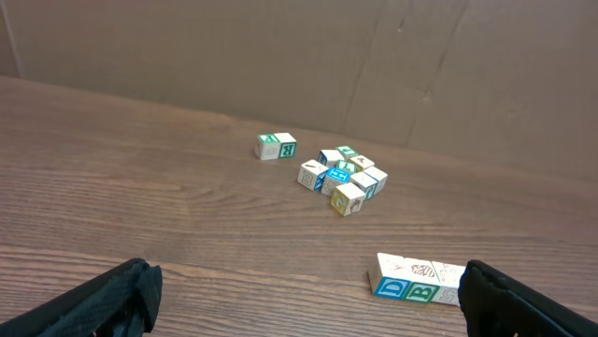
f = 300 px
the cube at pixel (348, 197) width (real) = 5 cm
